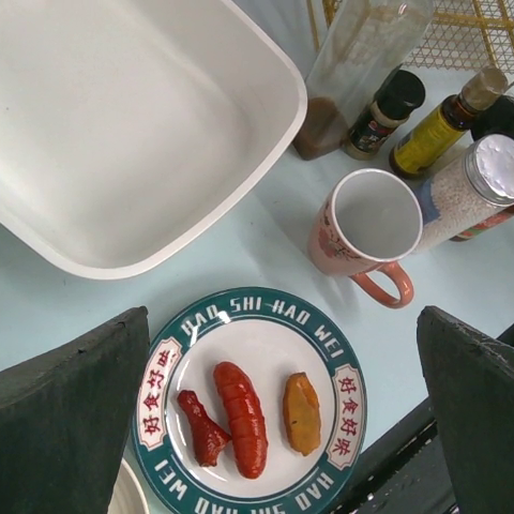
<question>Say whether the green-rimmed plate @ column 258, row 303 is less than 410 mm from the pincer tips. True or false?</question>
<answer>true</answer>
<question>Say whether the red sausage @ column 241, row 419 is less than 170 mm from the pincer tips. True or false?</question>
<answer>false</answer>
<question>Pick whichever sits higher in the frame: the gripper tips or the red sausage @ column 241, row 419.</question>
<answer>the gripper tips</answer>
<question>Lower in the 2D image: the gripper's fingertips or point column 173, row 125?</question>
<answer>the gripper's fingertips</answer>
